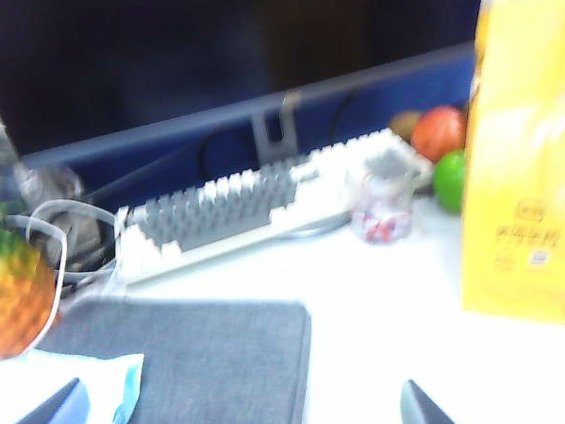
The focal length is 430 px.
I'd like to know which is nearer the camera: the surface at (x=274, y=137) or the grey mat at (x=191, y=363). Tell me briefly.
It's the grey mat at (x=191, y=363).
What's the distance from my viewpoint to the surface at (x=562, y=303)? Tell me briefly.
Depth: 14.5 inches.
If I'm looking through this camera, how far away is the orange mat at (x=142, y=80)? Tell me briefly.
I can't find the orange mat in this picture.
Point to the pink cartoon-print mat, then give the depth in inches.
This photo doesn't show any pink cartoon-print mat.
